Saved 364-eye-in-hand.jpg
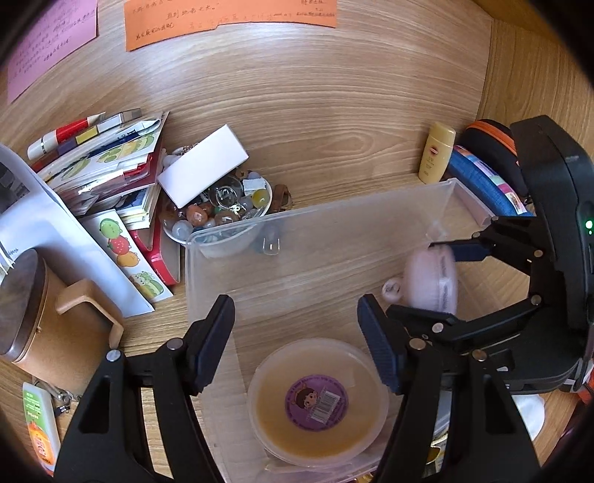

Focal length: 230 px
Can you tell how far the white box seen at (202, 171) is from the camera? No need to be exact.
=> roughly 16 centimetres
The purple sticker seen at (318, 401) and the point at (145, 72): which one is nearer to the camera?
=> the purple sticker seen at (318, 401)
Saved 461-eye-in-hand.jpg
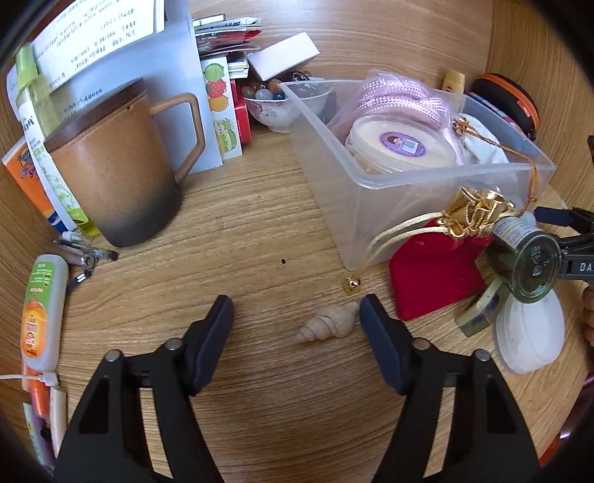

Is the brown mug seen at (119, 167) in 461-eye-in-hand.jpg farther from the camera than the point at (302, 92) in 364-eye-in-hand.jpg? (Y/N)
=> N
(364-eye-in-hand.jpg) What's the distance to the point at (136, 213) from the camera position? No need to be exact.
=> roughly 13 centimetres
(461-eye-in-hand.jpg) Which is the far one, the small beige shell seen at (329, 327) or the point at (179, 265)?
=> the point at (179, 265)
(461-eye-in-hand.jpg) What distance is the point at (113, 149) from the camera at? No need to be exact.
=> roughly 10 centimetres
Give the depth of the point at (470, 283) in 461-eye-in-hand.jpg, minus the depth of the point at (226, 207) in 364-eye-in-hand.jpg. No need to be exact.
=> -6 centimetres
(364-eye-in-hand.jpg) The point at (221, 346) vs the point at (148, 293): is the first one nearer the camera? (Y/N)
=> Y
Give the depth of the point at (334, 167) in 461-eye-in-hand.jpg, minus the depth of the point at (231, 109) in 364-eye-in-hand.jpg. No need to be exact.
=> -9 centimetres
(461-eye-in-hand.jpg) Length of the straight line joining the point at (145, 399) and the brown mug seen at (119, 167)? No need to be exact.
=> roughly 14 centimetres
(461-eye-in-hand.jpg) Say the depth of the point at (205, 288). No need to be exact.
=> roughly 13 centimetres
